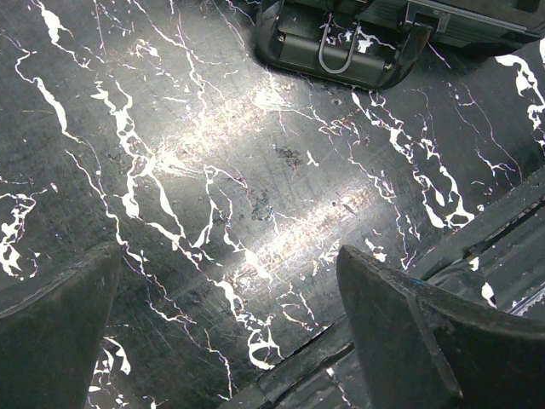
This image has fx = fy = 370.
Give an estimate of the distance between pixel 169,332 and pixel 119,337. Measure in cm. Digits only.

4.1

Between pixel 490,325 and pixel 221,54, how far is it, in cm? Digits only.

29.8

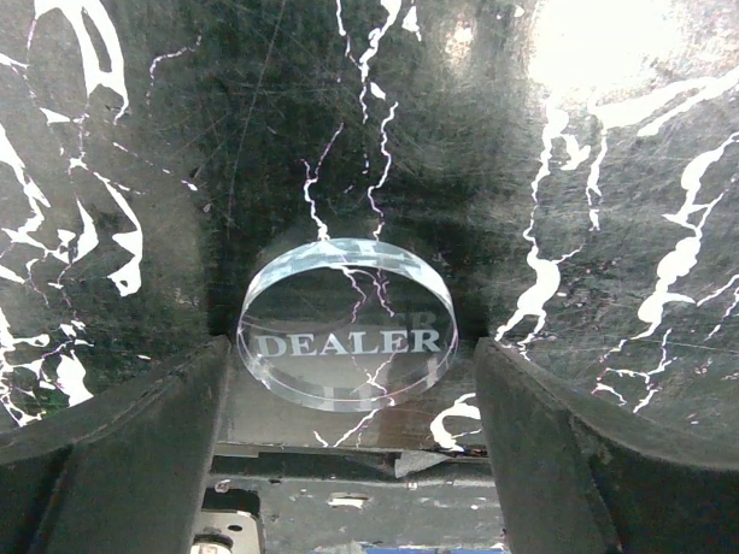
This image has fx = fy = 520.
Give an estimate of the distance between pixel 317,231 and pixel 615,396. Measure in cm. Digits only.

11.3

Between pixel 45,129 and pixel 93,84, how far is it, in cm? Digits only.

1.6

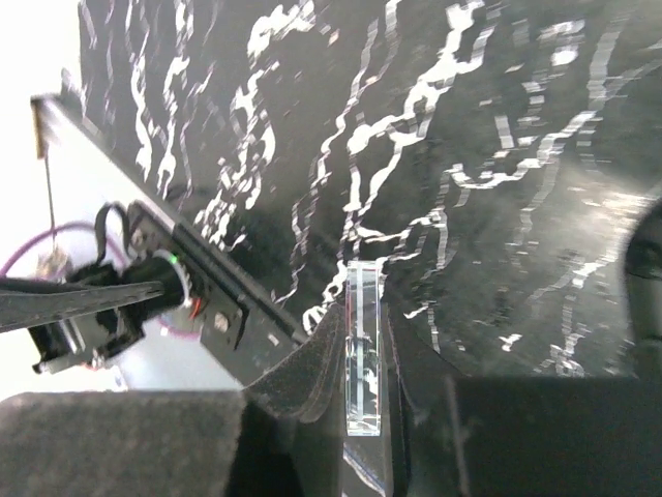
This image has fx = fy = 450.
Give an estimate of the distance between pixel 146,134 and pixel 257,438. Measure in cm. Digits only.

48.1

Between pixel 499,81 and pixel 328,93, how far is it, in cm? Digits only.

11.6

